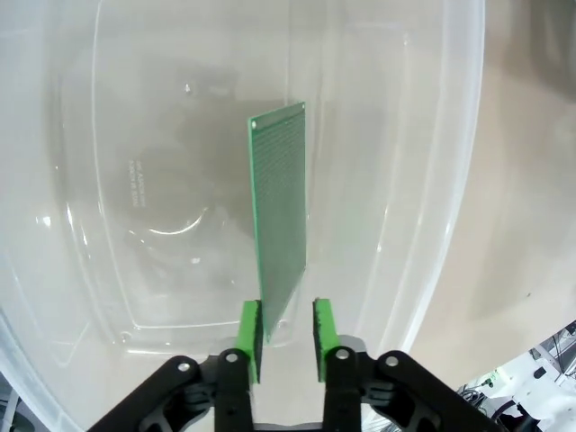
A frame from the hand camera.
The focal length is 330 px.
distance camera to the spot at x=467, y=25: 188 millimetres
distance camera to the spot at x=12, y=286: 183 millimetres
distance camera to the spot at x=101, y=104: 156 millimetres
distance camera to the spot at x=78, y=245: 187 millimetres
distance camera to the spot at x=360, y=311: 280 millimetres
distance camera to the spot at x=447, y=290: 305 millimetres
